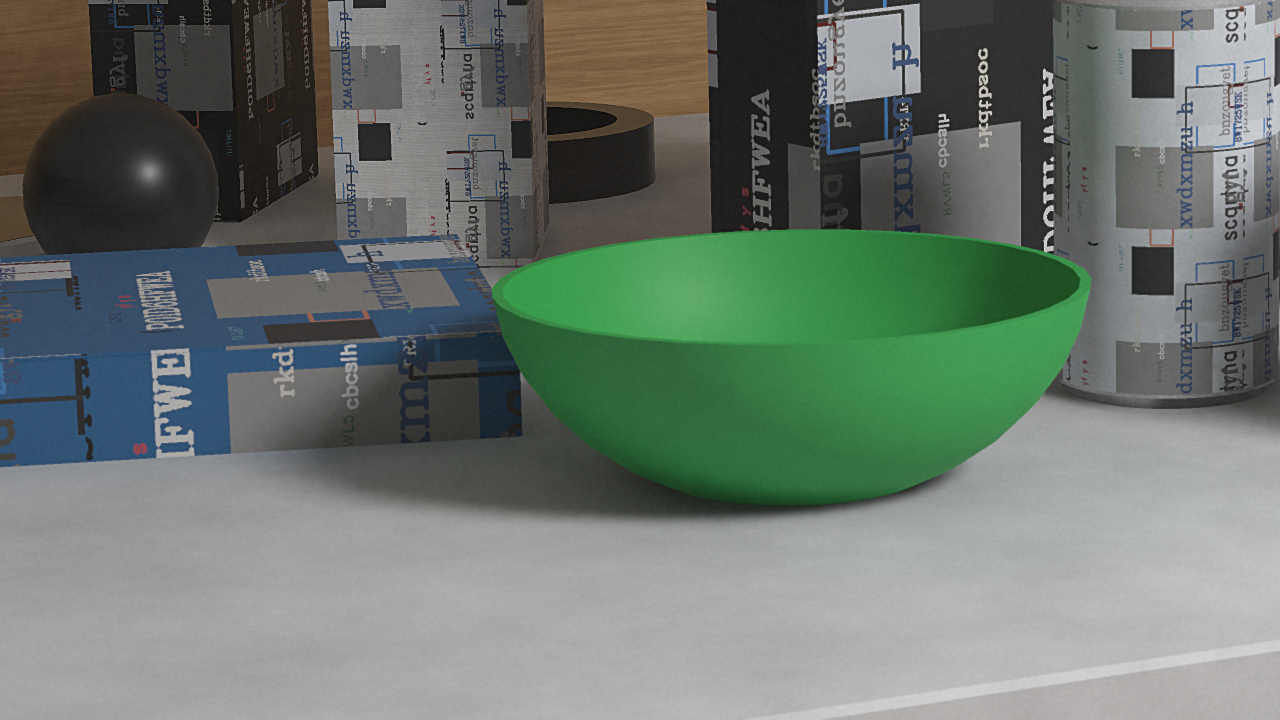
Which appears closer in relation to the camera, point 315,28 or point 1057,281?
point 1057,281

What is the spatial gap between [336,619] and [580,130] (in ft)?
2.173

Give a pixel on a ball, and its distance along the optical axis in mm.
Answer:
[119, 179], 1403 mm

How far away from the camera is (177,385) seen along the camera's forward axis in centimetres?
118.6

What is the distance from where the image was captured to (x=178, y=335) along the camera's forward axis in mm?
1204

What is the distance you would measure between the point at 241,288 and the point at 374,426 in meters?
0.095

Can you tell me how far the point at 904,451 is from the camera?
1090mm

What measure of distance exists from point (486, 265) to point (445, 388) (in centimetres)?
26.5

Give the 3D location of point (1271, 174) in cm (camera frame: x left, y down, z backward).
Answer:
(-18.3, -5.4, -121.7)

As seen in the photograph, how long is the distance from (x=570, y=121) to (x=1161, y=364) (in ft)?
1.618

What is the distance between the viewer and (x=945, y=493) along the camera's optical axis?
3.695 ft

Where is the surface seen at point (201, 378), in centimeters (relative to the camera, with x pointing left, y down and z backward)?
(12.4, 0.5, -118.7)

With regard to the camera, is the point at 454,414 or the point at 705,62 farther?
the point at 705,62

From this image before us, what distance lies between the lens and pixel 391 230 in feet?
4.787

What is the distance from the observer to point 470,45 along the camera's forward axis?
4.738 ft

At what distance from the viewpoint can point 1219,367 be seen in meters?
1.214

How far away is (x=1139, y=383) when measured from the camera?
1.215 m

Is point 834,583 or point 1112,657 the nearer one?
point 1112,657
